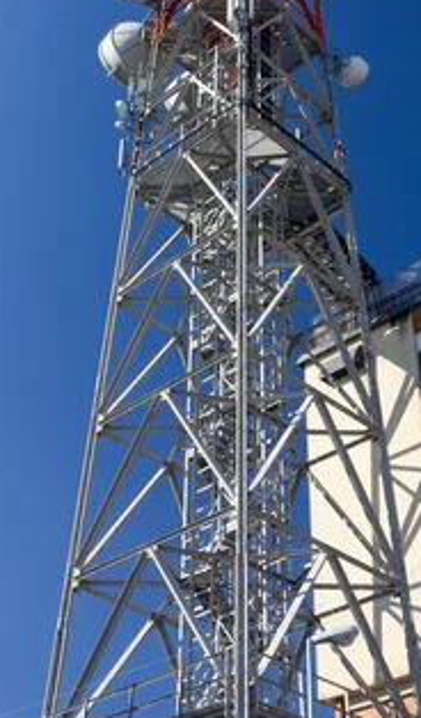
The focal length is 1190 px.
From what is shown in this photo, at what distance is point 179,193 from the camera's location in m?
27.5

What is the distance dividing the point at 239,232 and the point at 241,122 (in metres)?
2.54

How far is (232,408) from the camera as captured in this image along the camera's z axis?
2298 centimetres

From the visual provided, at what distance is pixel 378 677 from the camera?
25.1m

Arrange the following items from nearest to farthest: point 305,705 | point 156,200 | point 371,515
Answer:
point 305,705
point 371,515
point 156,200

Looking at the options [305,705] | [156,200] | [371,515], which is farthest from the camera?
[156,200]

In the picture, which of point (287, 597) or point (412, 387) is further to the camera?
point (412, 387)

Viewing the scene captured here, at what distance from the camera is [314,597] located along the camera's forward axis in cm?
2672

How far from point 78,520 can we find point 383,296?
10.2 m

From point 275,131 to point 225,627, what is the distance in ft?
33.0

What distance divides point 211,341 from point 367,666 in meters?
7.68

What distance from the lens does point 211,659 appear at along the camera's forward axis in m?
19.6

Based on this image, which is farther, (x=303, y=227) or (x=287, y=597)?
(x=303, y=227)

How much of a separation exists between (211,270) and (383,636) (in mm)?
8640

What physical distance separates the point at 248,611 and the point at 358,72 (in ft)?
46.5

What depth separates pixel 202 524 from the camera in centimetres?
1994

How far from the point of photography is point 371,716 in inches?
993

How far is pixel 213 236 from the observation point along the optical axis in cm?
2505

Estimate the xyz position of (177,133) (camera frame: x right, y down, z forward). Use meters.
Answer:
(-0.76, -5.18, 27.21)

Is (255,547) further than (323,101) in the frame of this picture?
No

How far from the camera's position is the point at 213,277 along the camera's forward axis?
26.0 meters

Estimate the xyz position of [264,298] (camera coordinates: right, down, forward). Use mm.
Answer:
(1153, -1302, 25394)

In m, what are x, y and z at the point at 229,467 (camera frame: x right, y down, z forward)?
(0.38, 2.11, 23.18)
